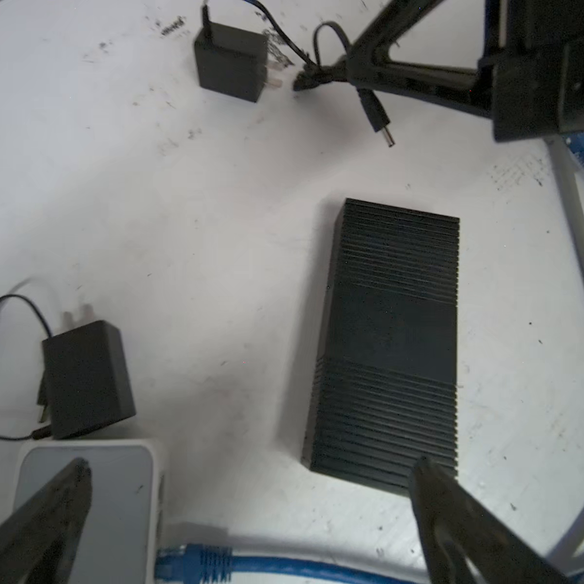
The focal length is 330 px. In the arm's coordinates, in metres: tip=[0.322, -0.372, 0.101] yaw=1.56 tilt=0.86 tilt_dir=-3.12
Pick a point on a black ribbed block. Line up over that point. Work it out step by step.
Black ribbed block: at (383, 398)
Spot straight below the gripper: (250, 454)
Offset right in the image ≈ 0.066 m
Offset up in the image ≈ 0.024 m
Image right, in the arm's axes = (cos(yaw), sin(yaw)) = (cos(1.56), sin(1.56)) = (0.011, 1.000)
Image up, in the arm's axes = (-sin(yaw), cos(yaw)) = (-1.000, 0.011)
Move = offset right × image right + offset up × image up = 0.066 × (0.011, 1.000) + 0.024 × (-1.000, 0.011) = (-0.023, 0.066) m
Target = tip + move = (0.322, -0.372) + (-0.023, 0.066) = (0.299, -0.306) m
Distance to move = √((-0.023)² + 0.066²) = 0.070 m
Lined up to begin with (within 0.02 m)? 0.070 ≥ 0.02, so no
